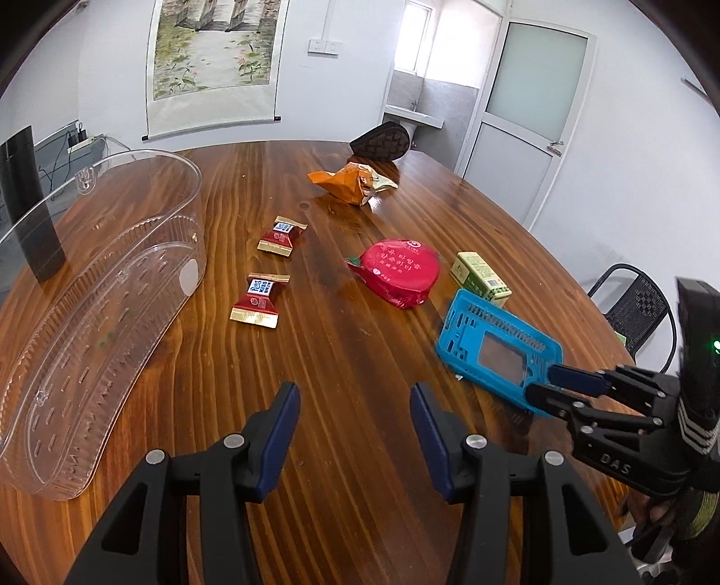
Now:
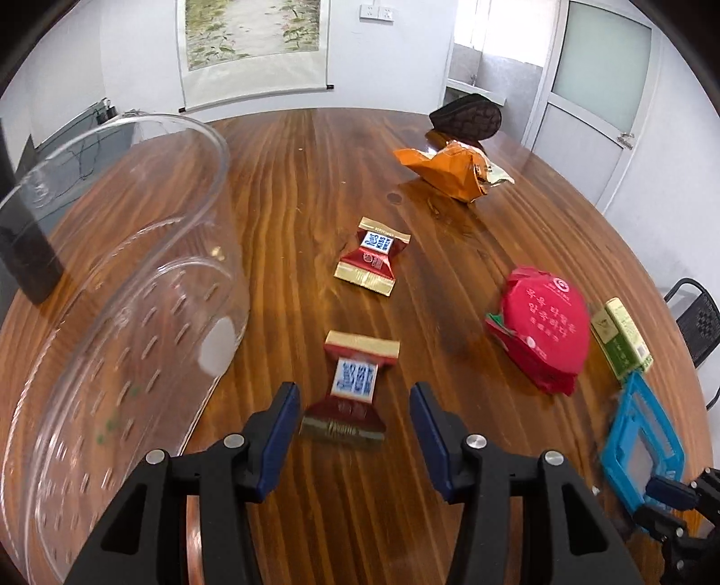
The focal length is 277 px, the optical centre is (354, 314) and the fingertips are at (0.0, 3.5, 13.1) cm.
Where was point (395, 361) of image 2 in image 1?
[285, 283]
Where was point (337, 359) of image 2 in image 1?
[252, 280]
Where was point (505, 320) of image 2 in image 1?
[360, 262]
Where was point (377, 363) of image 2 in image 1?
[273, 281]
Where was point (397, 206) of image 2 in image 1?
[305, 210]
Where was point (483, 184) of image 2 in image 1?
[368, 190]
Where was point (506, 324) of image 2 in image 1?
[360, 264]
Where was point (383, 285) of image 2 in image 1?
[284, 250]
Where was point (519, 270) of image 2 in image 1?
[385, 240]
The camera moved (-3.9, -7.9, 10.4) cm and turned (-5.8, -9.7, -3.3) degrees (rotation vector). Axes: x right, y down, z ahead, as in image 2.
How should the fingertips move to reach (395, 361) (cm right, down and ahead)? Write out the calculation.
Same point in image 1: (285, 283)
Lens distortion: small
Without the rotation = (285, 283) rotated by (5.8, 9.7, 3.3) degrees = (335, 253)
Disparity in y = 253 - 361 = -108 px
Pixels from centre = 253 - 314 = -61 px
Depth = (focal length · move down - pixels from centre · move ahead) / disparity = (277 · (-7.9) - (-61) · 10.4) / (-108) = (-2188.3 - (-634.4)) / (-108) = -1553.9 / (-108) = 14.4 cm
Right of the camera = (x - centre x) · depth / focal length = (395 - 354) · 14.4 / 277 = 2.1 cm
Down from the camera = (y - centre y) · depth / focal length = (361 - 314) · 14.4 / 277 = 2.4 cm
From the fingertips = (right, down, depth) - fingertips = (2.1, 2.4, 14.4) - (0.0, 3.5, 13.1) = (2.1, -1.1, 1.3) cm
Between the fingers? no
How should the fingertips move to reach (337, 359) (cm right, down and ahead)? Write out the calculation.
Same point in image 1: (252, 280)
Lens distortion: small
Without the rotation = (252, 280) rotated by (5.8, 9.7, 3.3) degrees = (304, 249)
Disparity in y = 249 - 359 = -110 px
Pixels from centre = 249 - 314 = -65 px
Depth = (focal length · move down - pixels from centre · move ahead) / disparity = (277 · (-7.9) - (-65) · 10.4) / (-110) = (-2188.3 - (-676)) / (-110) = -1512.3 / (-110) = 13.7 cm
Right of the camera = (x - centre x) · depth / focal length = (337 - 354) · 13.7 / 277 = -0.8 cm
Down from the camera = (y - centre y) · depth / focal length = (359 - 314) · 13.7 / 277 = 2.2 cm
From the fingertips = (right, down, depth) - fingertips = (-0.8, 2.2, 13.7) - (0.0, 3.5, 13.1) = (-0.8, -1.3, 0.6) cm
Between the fingers? maybe
